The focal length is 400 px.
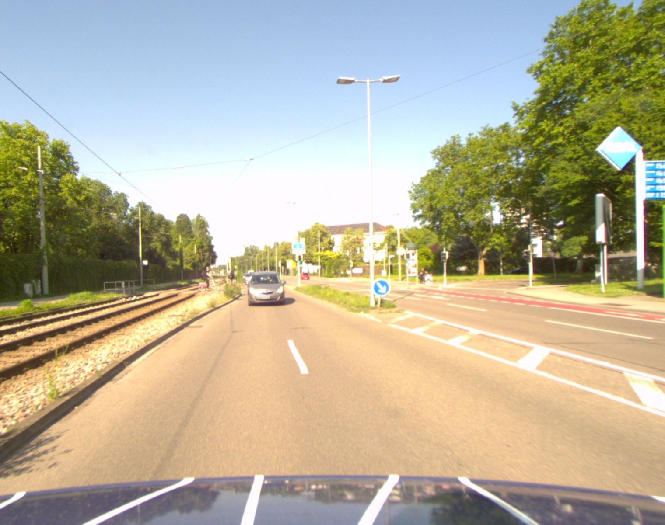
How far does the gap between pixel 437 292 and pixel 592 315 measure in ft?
42.5

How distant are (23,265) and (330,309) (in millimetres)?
20236

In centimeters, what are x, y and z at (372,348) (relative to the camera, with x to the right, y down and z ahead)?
(72, 178, 839)

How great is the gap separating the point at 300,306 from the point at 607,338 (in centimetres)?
1117

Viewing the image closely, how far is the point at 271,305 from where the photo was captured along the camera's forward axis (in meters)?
19.6

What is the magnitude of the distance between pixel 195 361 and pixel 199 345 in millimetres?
1789

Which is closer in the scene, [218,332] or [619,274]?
[218,332]

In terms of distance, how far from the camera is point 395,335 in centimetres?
1012

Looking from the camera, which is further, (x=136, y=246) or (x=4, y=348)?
(x=136, y=246)

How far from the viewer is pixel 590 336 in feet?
34.0

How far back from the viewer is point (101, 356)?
291 inches

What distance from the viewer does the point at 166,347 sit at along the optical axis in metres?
8.58

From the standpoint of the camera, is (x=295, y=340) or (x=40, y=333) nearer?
(x=295, y=340)

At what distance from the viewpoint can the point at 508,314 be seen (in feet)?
50.1

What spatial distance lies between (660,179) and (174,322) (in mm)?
23899

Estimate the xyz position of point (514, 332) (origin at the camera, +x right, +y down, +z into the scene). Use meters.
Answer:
(4.33, 1.76, 10.85)

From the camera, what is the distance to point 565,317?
14.6 m

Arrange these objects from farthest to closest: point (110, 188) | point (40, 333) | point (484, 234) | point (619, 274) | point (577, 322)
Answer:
point (484, 234)
point (110, 188)
point (619, 274)
point (577, 322)
point (40, 333)

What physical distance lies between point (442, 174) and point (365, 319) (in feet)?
159

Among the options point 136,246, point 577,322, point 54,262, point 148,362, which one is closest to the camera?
point 148,362

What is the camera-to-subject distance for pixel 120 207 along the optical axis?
48024mm

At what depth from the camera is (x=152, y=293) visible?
29.8 metres

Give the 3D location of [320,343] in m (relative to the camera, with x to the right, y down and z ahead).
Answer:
(-0.35, 1.82, 8.91)
